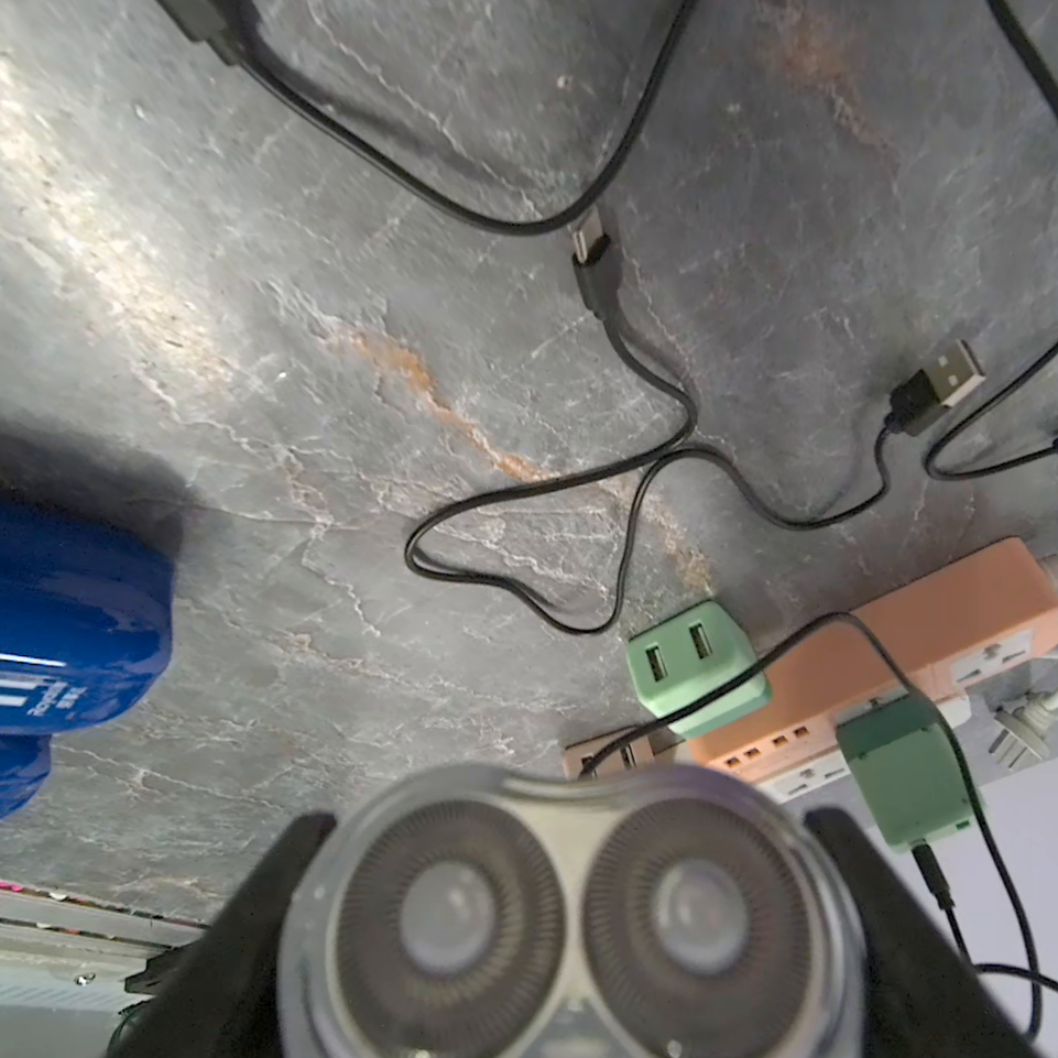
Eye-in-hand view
Q: need width of the green adapter at pixel (895, 741)
Use meters. Digits only.
A: 0.039
Q: Estimate the camera's range to the green adapter at pixel (895, 741). Use meters. Digits only.
A: 0.301
